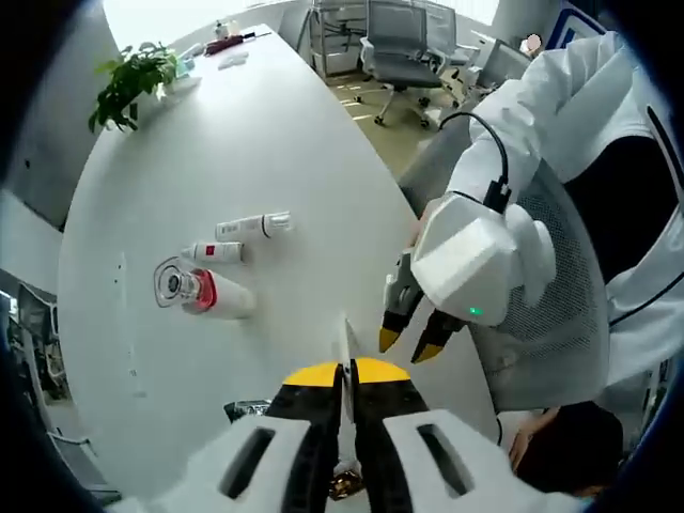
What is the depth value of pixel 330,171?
0.36 m or so.
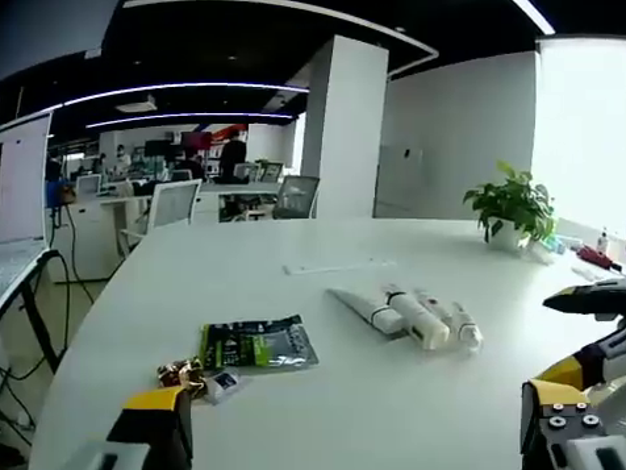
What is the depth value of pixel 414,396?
0.26 m or so.
